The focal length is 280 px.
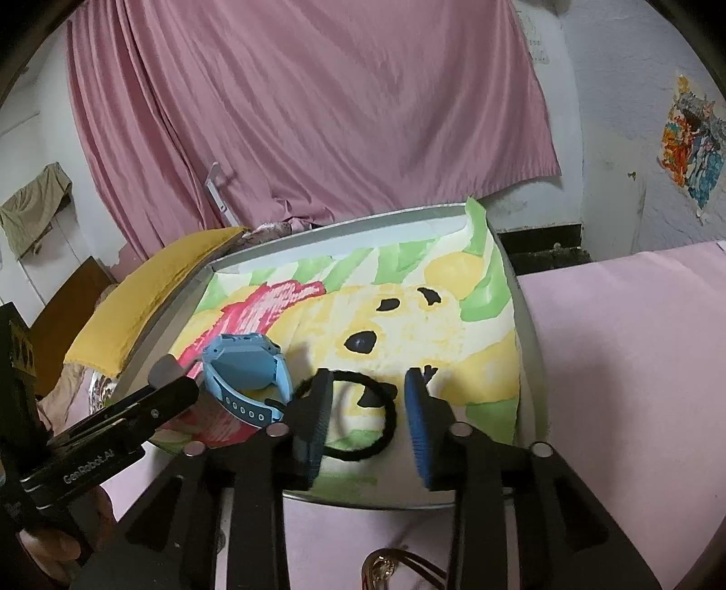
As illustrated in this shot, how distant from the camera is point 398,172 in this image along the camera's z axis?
3.523ft

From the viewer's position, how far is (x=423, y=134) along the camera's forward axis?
0.942 meters

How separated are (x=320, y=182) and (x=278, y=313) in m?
1.072

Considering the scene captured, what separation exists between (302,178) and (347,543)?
128.2cm

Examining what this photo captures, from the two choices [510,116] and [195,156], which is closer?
[510,116]

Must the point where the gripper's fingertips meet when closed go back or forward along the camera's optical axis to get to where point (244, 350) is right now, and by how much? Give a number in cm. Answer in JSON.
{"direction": "forward", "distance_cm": 3.1}

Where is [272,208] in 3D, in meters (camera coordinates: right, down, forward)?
(-0.443, -0.473, 1.234)

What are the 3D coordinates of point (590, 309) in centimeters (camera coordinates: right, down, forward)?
(15.5, 0.2, 14.6)

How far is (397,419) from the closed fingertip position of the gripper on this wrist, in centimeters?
2.8

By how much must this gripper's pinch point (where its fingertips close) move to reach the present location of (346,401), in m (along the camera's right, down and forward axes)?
(-0.012, 0.019, 0.027)

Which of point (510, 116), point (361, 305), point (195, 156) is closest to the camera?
point (361, 305)

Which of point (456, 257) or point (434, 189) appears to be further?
point (434, 189)

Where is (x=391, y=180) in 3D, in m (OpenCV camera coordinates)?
(0.114, -0.537, 1.107)

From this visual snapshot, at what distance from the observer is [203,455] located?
63 mm

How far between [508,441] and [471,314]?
3.51 inches

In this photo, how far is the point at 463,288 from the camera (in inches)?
7.73

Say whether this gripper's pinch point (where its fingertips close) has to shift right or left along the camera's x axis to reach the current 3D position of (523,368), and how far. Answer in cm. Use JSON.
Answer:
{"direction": "right", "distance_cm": 7.7}

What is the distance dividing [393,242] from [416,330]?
124mm

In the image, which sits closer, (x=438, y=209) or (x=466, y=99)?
(x=438, y=209)

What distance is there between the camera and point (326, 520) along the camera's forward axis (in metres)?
0.108

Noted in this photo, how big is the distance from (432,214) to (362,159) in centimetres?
96.1

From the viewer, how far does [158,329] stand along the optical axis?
10.22 inches

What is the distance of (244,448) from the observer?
2.73 inches

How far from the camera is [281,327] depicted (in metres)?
0.230

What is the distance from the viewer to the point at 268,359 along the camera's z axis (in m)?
0.169

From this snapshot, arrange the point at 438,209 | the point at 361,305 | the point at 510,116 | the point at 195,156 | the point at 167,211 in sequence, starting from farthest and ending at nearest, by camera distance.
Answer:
the point at 167,211, the point at 195,156, the point at 510,116, the point at 438,209, the point at 361,305

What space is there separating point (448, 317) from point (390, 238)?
0.126 m
